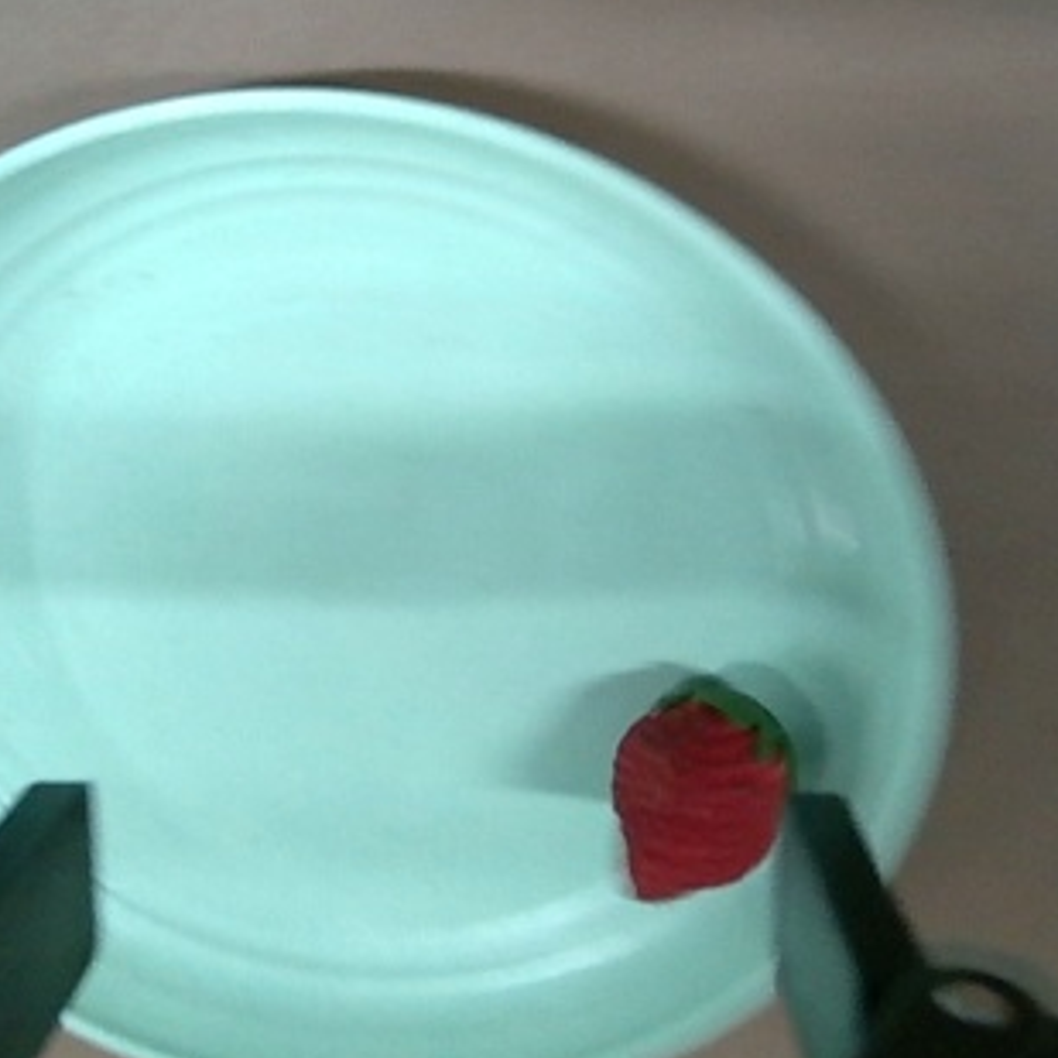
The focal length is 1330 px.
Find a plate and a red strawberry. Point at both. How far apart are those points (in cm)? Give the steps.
Plate: at (279, 467), depth: about 22.1 cm
Red strawberry: at (703, 761), depth: about 21.4 cm
Offset across the image: about 8.4 cm
Depth offset = 22.1 - 21.4 = 0.7 cm
Total distance = sqrt(offset across the image^2 + depth offset^2) = sqrt(8.4^2 + 0.7^2) = 8.4 cm
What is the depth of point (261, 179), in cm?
19.8
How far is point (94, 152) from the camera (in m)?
0.187
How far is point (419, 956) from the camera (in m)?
0.257
